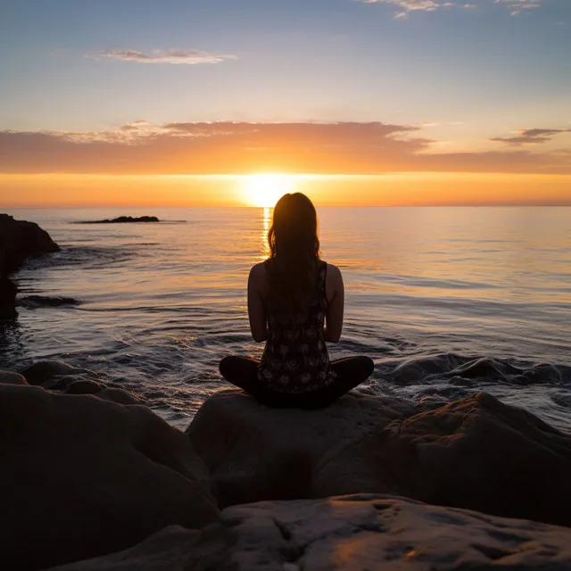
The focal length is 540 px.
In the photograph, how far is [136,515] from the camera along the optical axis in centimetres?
284

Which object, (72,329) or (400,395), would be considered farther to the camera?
(72,329)

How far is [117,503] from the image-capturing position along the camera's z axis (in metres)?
2.83

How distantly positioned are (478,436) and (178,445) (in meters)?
2.16

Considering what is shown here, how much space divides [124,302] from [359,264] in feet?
44.7

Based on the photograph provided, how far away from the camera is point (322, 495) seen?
3.96m

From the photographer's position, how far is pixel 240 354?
9.77 m

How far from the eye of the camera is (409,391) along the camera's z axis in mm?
7617

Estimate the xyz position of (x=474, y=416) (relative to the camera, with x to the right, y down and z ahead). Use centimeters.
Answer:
(145, 100, 413)

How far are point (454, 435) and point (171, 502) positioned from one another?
2.14m

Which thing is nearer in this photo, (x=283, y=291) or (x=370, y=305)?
(x=283, y=291)

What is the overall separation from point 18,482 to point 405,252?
99.6 feet

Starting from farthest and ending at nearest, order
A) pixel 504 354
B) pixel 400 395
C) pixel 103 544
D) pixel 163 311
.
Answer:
1. pixel 163 311
2. pixel 504 354
3. pixel 400 395
4. pixel 103 544

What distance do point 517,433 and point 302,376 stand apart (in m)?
1.83

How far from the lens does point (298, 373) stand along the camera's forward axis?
4883mm

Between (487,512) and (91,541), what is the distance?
2.52 m

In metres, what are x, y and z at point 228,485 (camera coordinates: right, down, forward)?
(-0.43, 1.54, 4.12)

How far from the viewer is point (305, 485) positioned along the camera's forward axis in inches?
164

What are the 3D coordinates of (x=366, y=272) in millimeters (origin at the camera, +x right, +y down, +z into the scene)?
(3415, -547, 22750)

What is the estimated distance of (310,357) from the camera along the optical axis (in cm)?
492

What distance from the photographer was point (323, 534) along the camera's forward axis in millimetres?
2338

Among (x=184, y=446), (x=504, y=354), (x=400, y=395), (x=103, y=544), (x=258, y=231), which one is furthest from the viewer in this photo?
(x=258, y=231)
